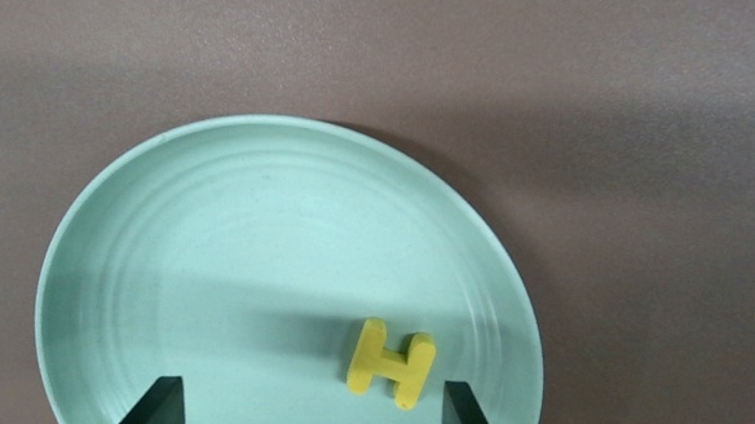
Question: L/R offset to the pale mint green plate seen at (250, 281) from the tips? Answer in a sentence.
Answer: In the left-right direction, the pale mint green plate seen at (250, 281) is displaced from the claw by 1.2 inches to the left.

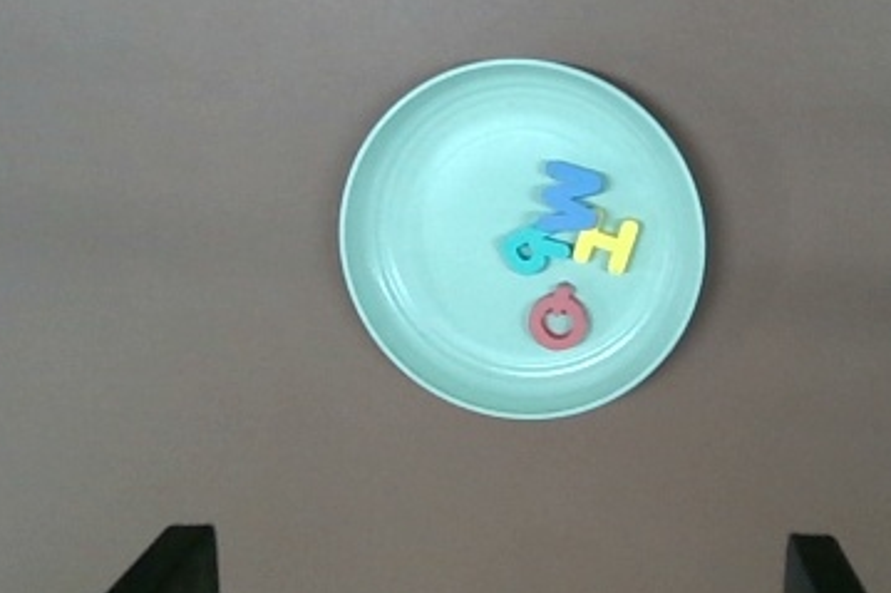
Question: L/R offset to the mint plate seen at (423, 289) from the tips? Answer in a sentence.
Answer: In the left-right direction, the mint plate is displaced from the claw by 2.8 inches to the left.

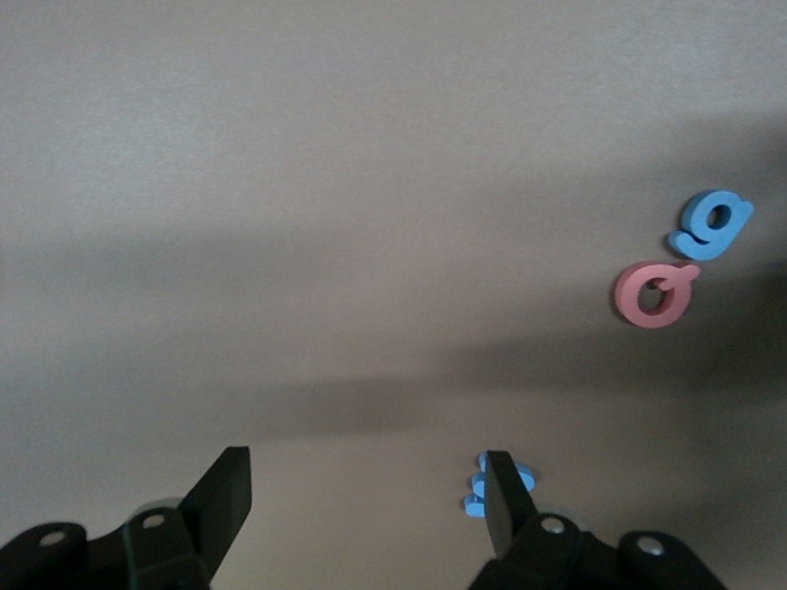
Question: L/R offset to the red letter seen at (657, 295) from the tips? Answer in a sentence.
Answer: In the left-right direction, the red letter seen at (657, 295) is displaced from the claw by 5.5 inches to the right.

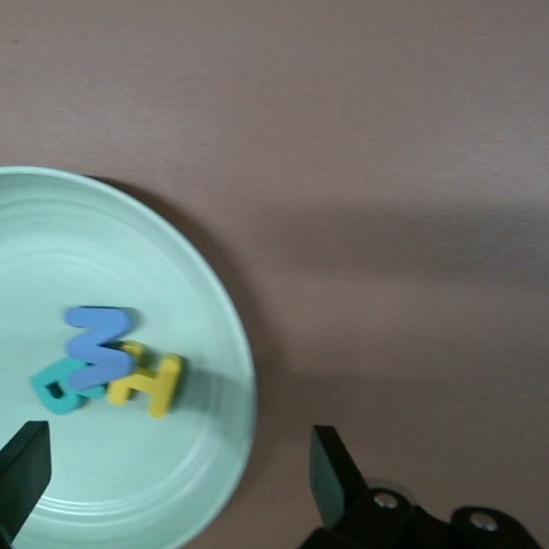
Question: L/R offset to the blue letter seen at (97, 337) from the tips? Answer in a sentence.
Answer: In the left-right direction, the blue letter seen at (97, 337) is displaced from the claw by 1.6 inches to the left.

